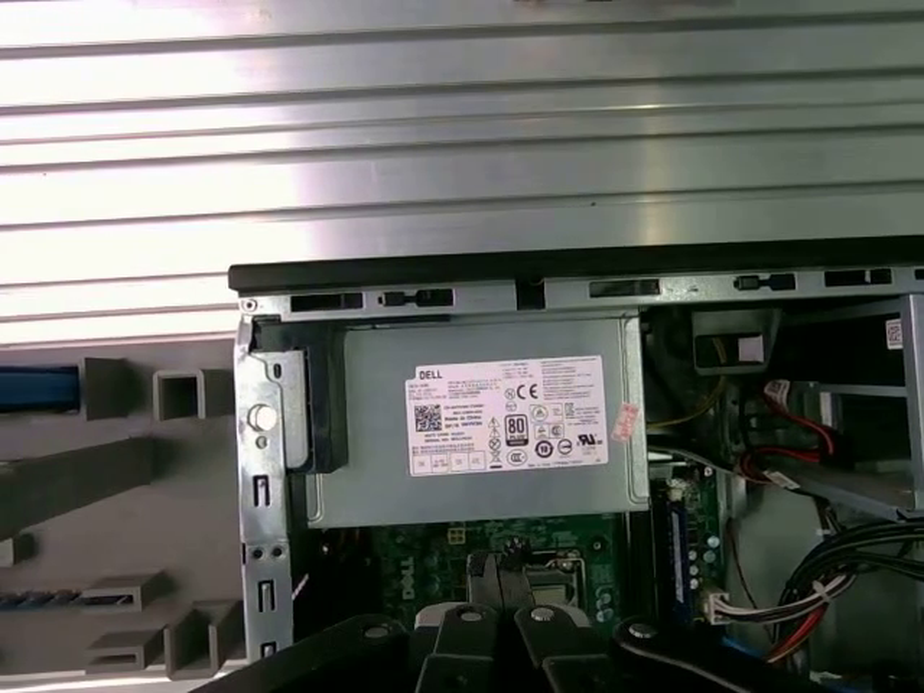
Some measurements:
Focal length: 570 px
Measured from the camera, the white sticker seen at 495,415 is 22.2 cm away.
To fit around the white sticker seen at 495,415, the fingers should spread 4.3 cm.
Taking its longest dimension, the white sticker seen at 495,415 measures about 7.7 cm.
